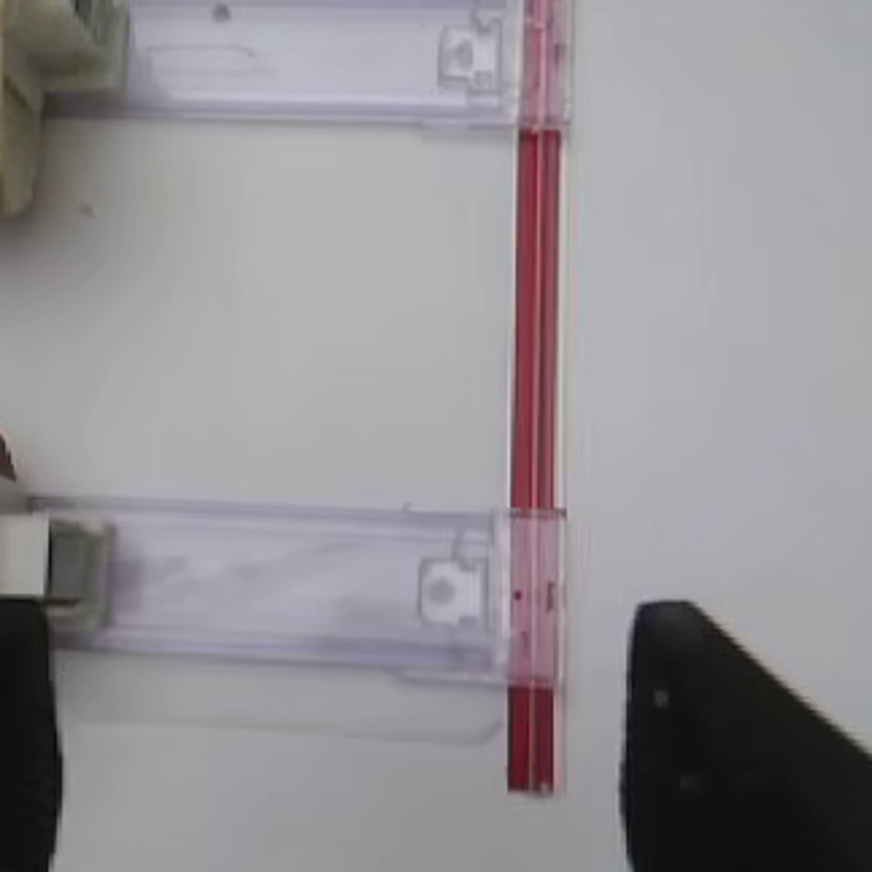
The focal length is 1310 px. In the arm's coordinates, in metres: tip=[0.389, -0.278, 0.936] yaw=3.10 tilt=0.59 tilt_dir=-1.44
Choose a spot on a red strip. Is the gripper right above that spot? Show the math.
Red strip: at (535, 722)
Where the gripper would land: (427, 647)
Gap right in the picture ≈ 0.024 m
Gap up in the picture ≈ -0.016 m
Picture right, in the arm's axes = (cos(yaw), sin(yaw)) = (cos(3.10), sin(3.10)) = (-0.999, 0.042)
Picture up, in the arm's axes = (-sin(yaw), cos(yaw)) = (-0.042, -0.999)
Move = gap right * picture right + gap up * picture up = 0.024 * (-0.999, 0.042) + (-0.016) * (-0.042, -0.999) = (-0.023, 0.017) m
New position = tip + move = (0.389, -0.278) + (-0.023, 0.017) = (0.366, -0.261) m
Distance to move = sqrt((-0.023)^2 + 0.017^2) = 0.029 m
Lined up (within 0.02 m)? 0.029 >= 0.02, so no
